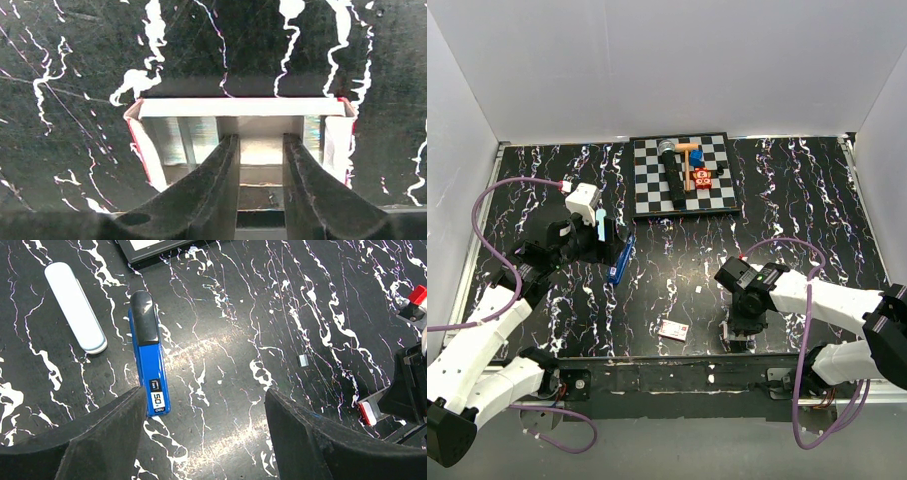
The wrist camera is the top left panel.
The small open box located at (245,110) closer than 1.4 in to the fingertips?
Yes.
